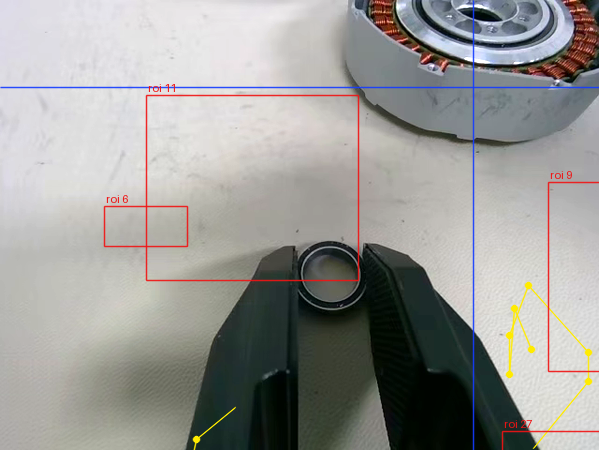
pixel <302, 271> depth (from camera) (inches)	3.9
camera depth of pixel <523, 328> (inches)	3.7
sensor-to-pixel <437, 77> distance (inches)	4.2
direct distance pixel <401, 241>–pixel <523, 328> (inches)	1.5
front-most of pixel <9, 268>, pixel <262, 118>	pixel <9, 268>
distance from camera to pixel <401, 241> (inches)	4.2
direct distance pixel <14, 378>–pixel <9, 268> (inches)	1.3
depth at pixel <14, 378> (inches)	3.5
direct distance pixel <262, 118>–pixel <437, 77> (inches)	2.4
